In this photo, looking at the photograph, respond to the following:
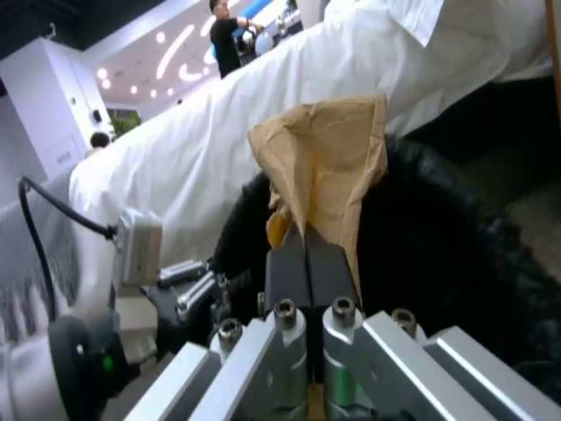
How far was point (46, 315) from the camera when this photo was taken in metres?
0.622

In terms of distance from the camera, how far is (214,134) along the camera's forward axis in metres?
0.604

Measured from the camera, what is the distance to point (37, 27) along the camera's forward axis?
161.18 inches

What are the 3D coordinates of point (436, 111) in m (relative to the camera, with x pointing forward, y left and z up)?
(0.604, -0.328, 0.151)

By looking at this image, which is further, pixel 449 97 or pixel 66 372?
pixel 449 97

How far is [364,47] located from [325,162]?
516mm

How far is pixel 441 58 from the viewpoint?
0.561 meters

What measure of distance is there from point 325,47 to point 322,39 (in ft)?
0.057

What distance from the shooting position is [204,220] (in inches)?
24.07

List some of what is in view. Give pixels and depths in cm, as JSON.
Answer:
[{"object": "wrapper", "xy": [328, 169], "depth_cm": 14.4}]

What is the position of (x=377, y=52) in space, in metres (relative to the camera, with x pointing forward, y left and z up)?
(0.579, -0.196, 0.233)

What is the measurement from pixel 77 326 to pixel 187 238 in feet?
1.334

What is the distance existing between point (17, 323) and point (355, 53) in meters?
0.840

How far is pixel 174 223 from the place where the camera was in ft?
1.994

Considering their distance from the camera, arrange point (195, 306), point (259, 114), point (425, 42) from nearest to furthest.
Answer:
point (195, 306)
point (425, 42)
point (259, 114)

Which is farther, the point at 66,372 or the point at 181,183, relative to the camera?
the point at 181,183

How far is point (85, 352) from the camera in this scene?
21.3cm

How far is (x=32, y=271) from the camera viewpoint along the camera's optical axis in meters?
0.620
